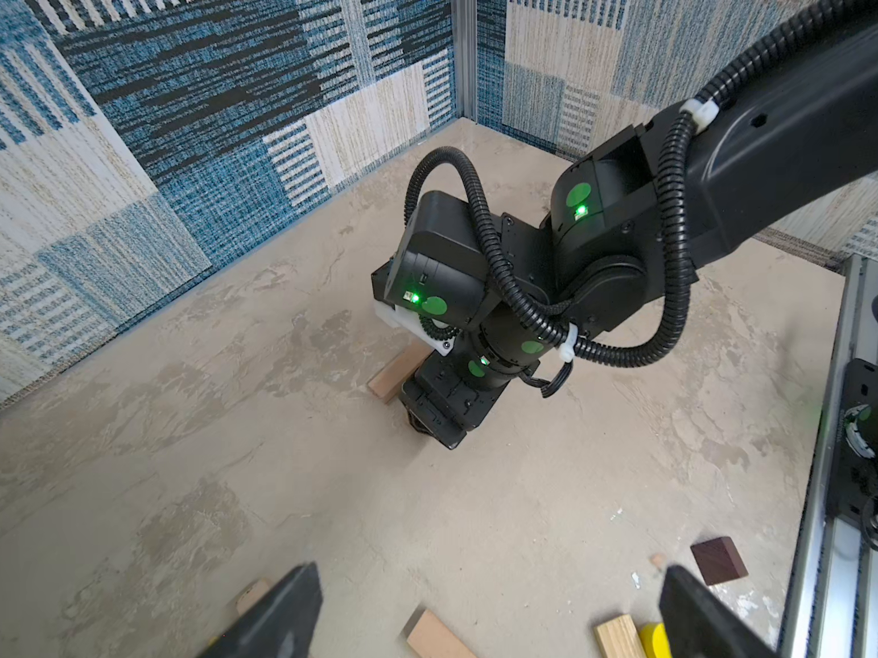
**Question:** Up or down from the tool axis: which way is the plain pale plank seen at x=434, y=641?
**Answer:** down

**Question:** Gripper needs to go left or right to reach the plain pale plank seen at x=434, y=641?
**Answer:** left

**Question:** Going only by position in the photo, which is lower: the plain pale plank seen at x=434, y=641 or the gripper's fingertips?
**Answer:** the plain pale plank seen at x=434, y=641

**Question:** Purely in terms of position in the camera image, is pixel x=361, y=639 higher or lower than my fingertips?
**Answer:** lower

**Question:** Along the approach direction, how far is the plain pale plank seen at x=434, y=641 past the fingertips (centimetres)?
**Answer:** 10.0 centimetres

